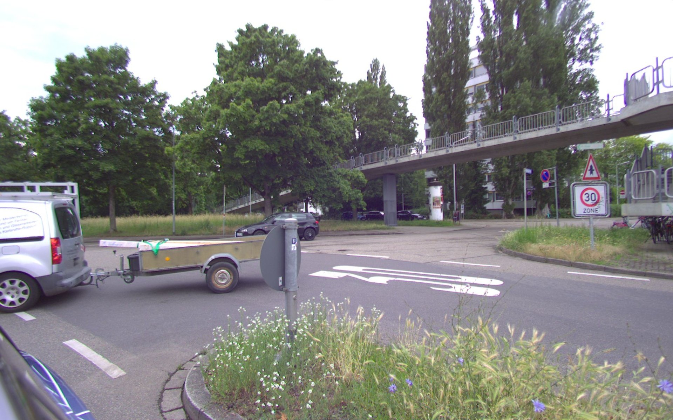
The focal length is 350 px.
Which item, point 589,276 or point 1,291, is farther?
point 589,276

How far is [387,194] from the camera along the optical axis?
2975 cm

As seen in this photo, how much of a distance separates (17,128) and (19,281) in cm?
3247

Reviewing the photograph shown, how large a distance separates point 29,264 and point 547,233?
14.8 meters

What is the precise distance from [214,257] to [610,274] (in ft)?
28.0

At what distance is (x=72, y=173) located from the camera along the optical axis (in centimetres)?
2060

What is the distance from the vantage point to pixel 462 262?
9.54 meters

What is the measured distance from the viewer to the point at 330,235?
22.7 meters

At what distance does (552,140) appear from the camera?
65.0 ft

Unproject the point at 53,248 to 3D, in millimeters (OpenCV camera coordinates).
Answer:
(-4314, 600, 5439)

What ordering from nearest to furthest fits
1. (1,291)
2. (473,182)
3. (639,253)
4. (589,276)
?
(1,291) → (589,276) → (639,253) → (473,182)

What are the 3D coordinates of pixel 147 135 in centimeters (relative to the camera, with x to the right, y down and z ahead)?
(-1109, -431, 2105)

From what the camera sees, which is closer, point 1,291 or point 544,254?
point 1,291

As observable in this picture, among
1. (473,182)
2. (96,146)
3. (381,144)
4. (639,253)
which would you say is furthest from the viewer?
(473,182)

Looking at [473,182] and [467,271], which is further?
[473,182]

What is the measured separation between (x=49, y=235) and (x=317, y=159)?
2071 centimetres

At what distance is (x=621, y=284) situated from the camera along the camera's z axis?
6504 mm

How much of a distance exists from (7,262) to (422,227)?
27620 millimetres

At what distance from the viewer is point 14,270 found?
519 centimetres

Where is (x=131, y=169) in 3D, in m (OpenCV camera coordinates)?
(-12.81, -2.43, 22.44)

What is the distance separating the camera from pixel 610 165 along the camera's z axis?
2669 inches

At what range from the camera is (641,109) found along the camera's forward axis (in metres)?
9.89

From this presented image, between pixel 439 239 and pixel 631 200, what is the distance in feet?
25.9
